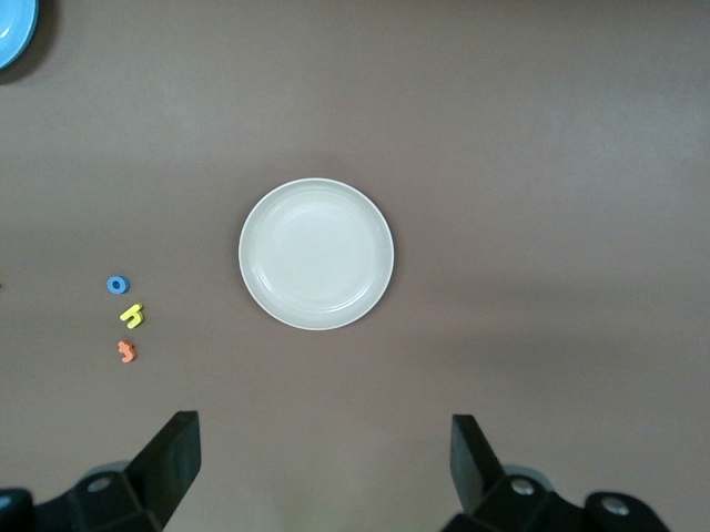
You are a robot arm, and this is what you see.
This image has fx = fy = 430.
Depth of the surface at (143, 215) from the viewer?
Around 568 millimeters.

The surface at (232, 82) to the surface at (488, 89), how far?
Around 320 millimeters.

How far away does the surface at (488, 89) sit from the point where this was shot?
Around 532 millimeters.

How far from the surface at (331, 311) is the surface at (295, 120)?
Around 253 millimeters.

